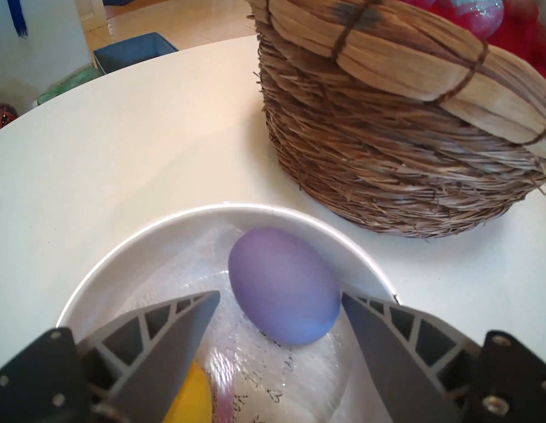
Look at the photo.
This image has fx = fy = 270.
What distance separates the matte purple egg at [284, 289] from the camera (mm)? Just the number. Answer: 107
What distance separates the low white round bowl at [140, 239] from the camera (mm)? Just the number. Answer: 110
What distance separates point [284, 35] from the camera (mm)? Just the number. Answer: 111
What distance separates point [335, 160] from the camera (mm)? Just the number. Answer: 142
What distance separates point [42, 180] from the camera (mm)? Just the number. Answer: 180
